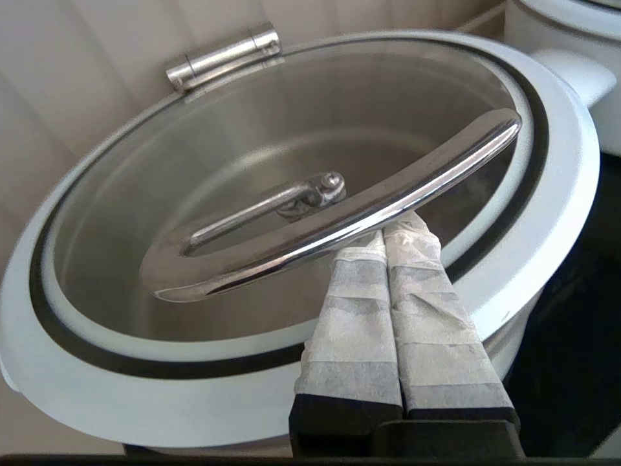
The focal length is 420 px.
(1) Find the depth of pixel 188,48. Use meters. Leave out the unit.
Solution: 0.421
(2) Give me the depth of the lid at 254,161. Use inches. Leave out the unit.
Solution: 15.6
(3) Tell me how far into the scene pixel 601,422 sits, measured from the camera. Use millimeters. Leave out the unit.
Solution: 242
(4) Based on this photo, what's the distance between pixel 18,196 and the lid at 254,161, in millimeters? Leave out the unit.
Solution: 226
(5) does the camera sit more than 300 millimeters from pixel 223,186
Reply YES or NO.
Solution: YES.
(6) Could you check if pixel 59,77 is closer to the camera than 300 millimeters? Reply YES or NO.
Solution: NO.
